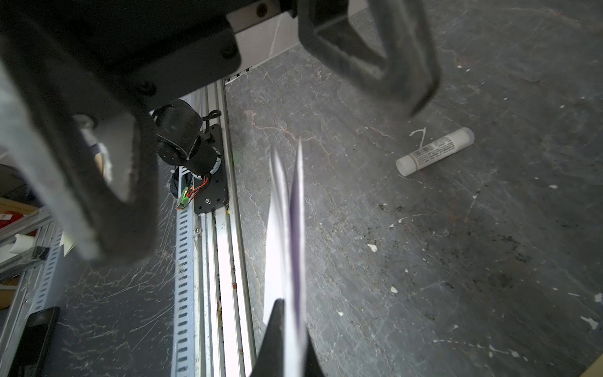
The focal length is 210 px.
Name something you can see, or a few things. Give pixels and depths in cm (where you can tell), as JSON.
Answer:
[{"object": "glue stick", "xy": [436, 151], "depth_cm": 28.7}, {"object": "letter", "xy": [283, 235]}]

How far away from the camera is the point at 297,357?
0.06 m

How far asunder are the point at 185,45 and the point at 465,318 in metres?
0.33

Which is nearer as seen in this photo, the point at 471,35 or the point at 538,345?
the point at 538,345

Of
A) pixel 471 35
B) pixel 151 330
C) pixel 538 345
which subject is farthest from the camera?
pixel 471 35

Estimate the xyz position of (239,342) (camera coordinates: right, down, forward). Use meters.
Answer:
(-0.068, 0.202, 0.296)

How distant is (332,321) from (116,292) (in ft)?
1.31

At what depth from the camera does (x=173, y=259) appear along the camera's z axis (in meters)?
0.38

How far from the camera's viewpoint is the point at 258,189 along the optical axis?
1.271 ft

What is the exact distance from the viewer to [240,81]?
1.767ft

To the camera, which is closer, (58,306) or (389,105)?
(389,105)

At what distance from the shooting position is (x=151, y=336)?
0.34 meters

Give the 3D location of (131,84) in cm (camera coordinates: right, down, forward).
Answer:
(-6.6, -4.1, 8.9)

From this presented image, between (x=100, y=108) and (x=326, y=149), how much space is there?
1.081 ft

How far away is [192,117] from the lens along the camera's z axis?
1.159ft

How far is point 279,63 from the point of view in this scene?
0.52 metres

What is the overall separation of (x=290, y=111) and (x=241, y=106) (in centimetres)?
13.3

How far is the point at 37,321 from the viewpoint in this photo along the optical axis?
41.2 cm
